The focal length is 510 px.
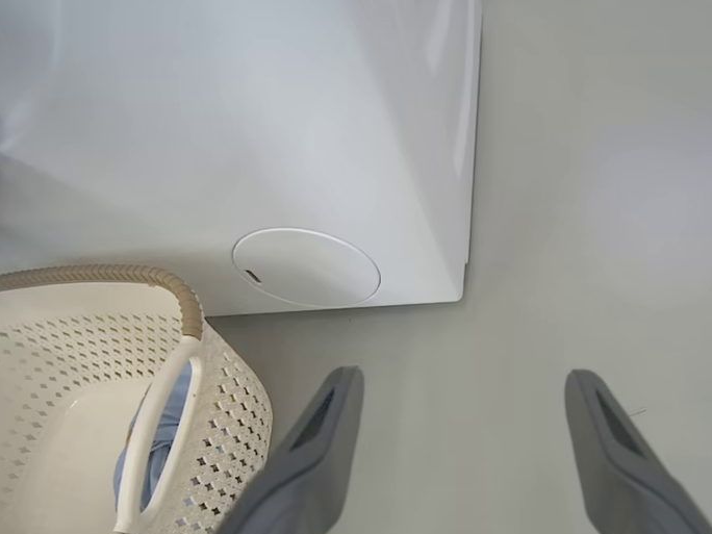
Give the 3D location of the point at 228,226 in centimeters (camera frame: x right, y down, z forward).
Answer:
(-8.2, -2.6, 35.7)

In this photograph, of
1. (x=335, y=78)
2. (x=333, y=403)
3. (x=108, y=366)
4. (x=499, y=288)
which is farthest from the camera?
(x=108, y=366)

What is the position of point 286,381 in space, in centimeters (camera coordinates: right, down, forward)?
(-5.6, 9.5, 43.4)

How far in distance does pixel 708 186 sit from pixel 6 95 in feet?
1.599

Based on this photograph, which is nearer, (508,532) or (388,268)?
(508,532)

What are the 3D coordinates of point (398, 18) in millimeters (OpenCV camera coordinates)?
(21, -122, 259)

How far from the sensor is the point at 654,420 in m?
0.313

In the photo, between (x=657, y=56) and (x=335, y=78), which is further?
(x=657, y=56)

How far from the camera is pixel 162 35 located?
241 mm

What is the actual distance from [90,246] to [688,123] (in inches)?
20.08

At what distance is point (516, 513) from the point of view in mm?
313

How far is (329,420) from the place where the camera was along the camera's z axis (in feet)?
0.278

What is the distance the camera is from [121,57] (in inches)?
10.05

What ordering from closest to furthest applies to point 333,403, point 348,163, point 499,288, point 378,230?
1. point 333,403
2. point 348,163
3. point 378,230
4. point 499,288

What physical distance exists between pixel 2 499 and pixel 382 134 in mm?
447

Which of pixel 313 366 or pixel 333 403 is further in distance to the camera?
pixel 313 366

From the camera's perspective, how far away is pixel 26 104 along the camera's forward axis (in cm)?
30.0

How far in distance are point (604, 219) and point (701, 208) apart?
78 millimetres

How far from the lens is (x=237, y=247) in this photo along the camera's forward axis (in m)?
0.374

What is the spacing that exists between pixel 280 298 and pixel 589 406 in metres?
0.363

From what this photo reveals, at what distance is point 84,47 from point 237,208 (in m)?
0.114

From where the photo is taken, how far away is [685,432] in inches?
11.84

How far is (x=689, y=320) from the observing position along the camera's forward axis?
340 millimetres
